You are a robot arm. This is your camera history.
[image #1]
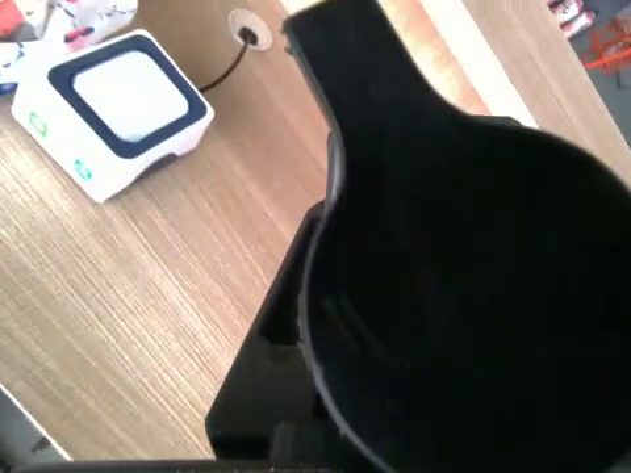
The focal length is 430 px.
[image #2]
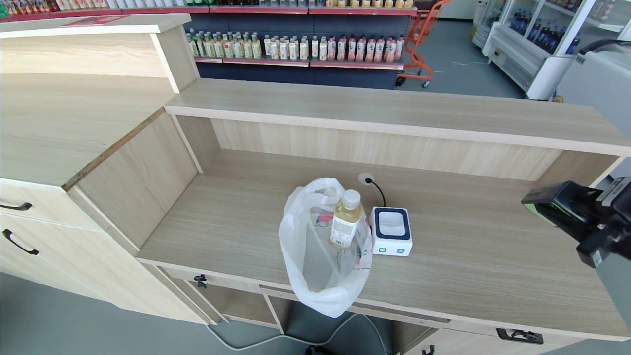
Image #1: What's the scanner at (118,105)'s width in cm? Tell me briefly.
It measures about 12.2cm.
